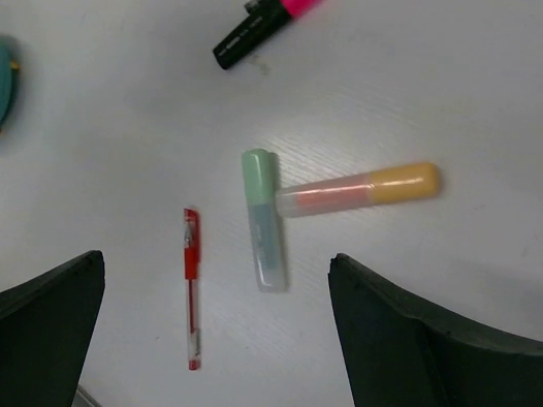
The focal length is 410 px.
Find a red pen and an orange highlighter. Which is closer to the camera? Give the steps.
Red pen: at (193, 228), depth ≈ 37.5 cm
Orange highlighter: at (409, 182), depth ≈ 27.5 cm
Comparison: 27.5 < 37.5
Closer to the camera: orange highlighter
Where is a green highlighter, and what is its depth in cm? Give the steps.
Location: (259, 174)
Edges: (257, 149), (270, 292)
Span in pixels = √((270 − 257)² + (292 − 149)²) = 144 px
Physical span ≈ 11.8 cm
Depth = focal length × physical span ÷ span in pixels = 410 × 11.8 ÷ 144 = 33.6 cm
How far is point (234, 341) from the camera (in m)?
0.36
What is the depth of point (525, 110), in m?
0.26
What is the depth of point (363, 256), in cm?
30.4
